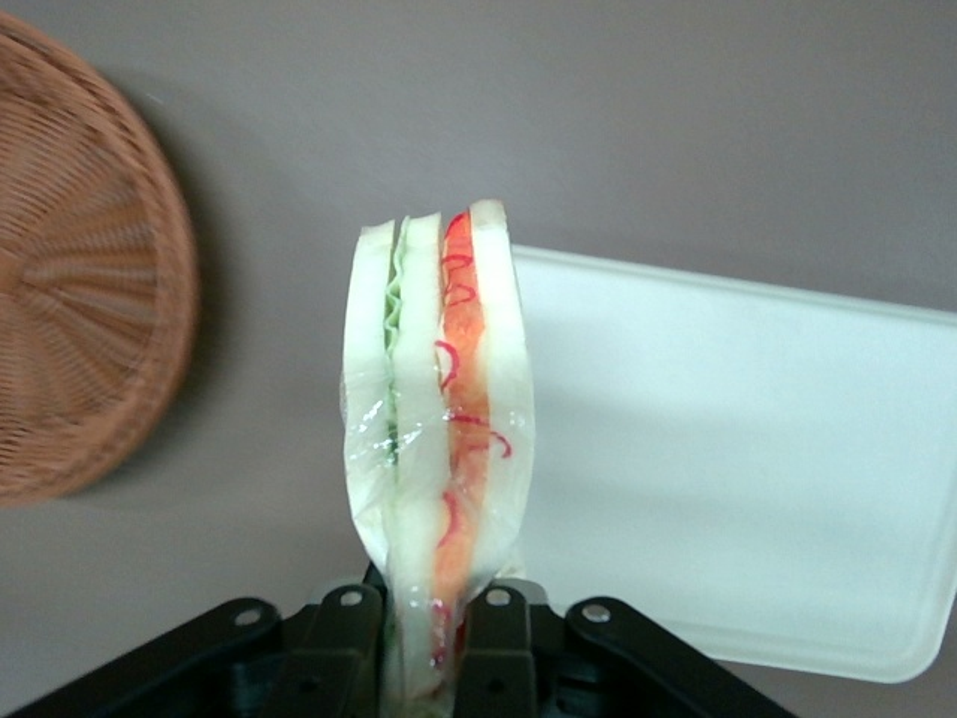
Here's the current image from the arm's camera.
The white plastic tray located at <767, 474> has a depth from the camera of 399 mm.
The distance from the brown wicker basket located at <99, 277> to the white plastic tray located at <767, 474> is 467 mm.
